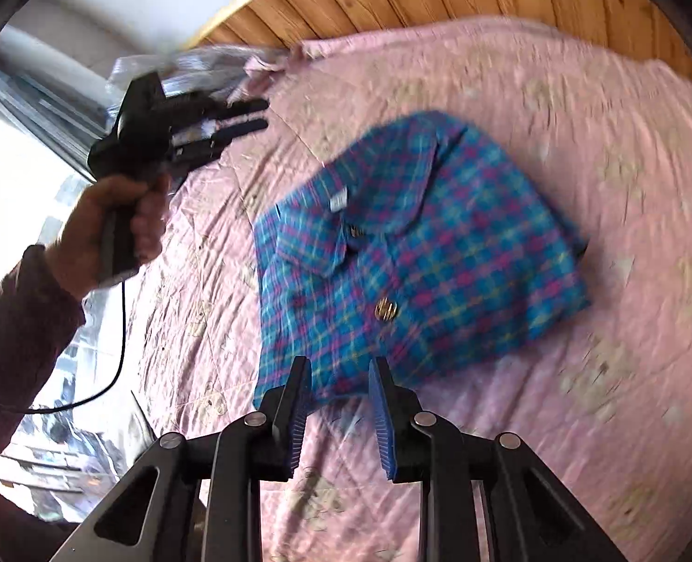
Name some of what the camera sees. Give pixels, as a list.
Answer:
- tag (338,202)

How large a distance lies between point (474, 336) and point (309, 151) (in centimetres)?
30.5

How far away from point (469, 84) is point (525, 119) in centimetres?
9.2

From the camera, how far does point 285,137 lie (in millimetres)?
393

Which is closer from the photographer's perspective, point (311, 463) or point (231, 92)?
point (311, 463)

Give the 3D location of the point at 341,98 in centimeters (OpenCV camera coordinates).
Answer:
(-0.6, -27.4, 36.3)

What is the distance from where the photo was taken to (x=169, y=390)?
34.1 centimetres

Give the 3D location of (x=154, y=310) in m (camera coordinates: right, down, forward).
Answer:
(-0.350, 0.052, 0.433)

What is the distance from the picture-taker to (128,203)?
160 millimetres

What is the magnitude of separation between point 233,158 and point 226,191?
8.7 cm

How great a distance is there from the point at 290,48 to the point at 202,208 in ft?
1.335

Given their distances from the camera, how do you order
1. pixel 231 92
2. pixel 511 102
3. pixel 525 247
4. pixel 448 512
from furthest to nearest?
pixel 231 92 → pixel 511 102 → pixel 525 247 → pixel 448 512

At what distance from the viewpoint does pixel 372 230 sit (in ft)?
0.707

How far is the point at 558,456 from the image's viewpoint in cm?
12.3

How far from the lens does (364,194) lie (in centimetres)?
22.7

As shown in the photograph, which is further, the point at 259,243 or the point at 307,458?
the point at 259,243

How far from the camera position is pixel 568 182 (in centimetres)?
17.6

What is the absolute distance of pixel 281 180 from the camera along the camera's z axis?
0.356m
